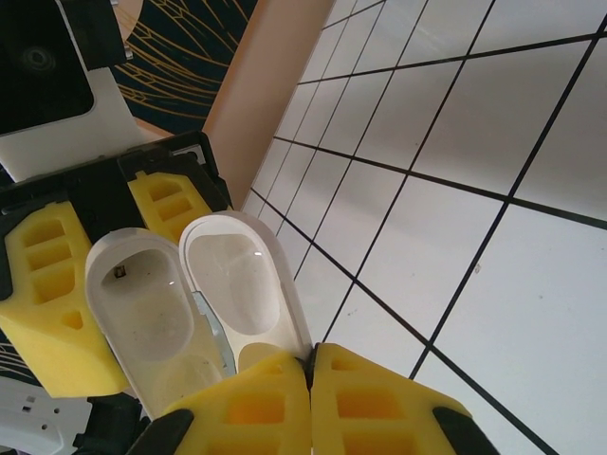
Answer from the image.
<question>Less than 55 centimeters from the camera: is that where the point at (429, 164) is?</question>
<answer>Yes.</answer>
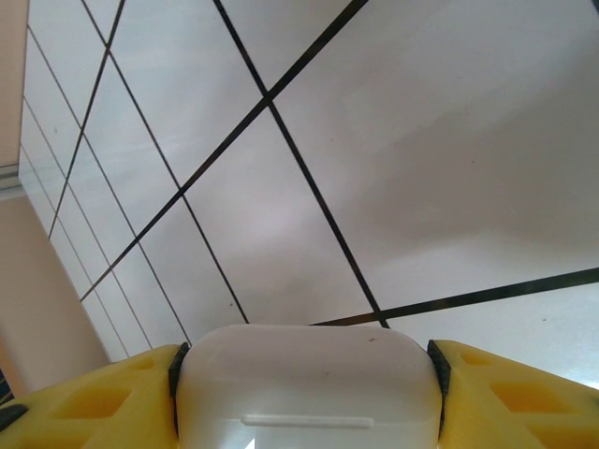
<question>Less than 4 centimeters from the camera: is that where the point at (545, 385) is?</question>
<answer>No.</answer>
